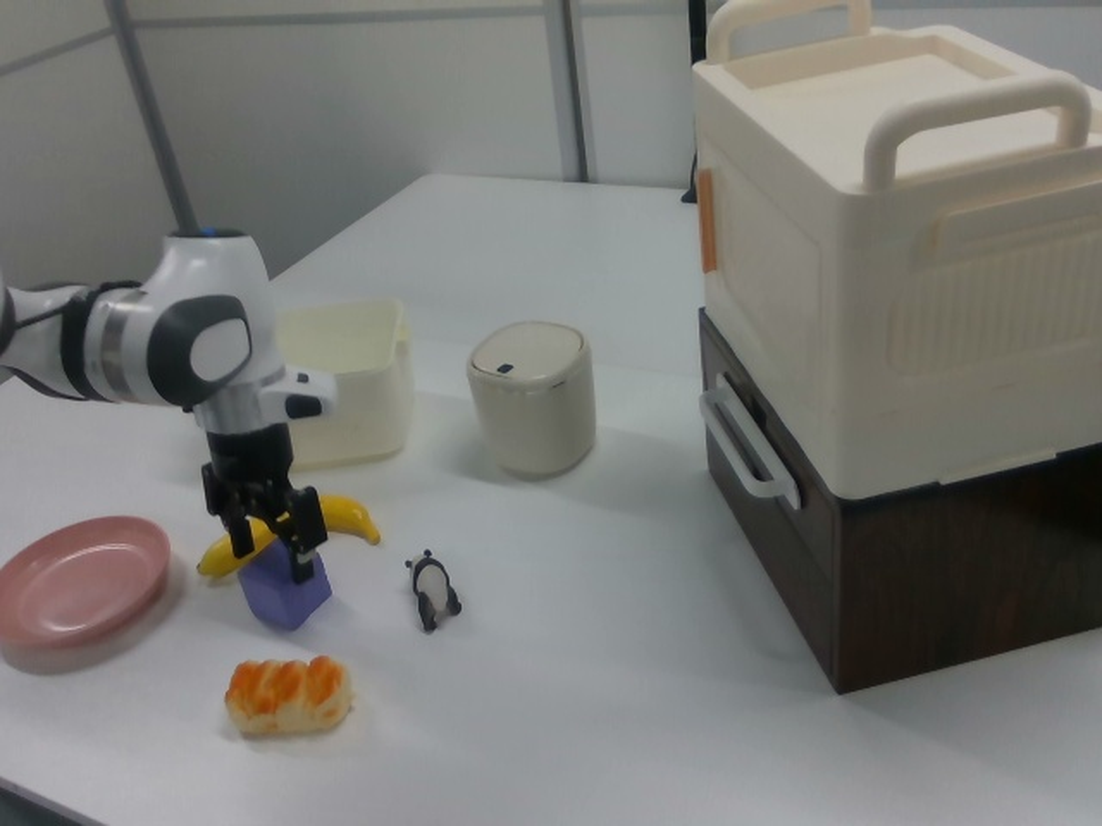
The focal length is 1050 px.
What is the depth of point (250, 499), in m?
1.000
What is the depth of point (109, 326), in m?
0.833
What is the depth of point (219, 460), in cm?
97.3
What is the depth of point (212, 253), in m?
0.882
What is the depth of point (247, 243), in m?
0.910
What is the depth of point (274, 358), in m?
0.956
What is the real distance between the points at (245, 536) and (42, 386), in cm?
27.3
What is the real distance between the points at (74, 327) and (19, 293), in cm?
4.8
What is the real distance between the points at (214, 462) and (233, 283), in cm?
18.5
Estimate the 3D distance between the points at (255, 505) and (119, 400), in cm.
18.2
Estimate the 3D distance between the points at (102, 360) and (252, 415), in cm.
14.9
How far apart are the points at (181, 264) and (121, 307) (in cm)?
6.2
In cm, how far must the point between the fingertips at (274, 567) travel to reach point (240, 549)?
4.6
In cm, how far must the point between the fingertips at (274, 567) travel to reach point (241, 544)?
4.6
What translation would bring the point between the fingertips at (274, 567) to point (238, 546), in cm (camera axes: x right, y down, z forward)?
-4.1, -1.9, 1.4
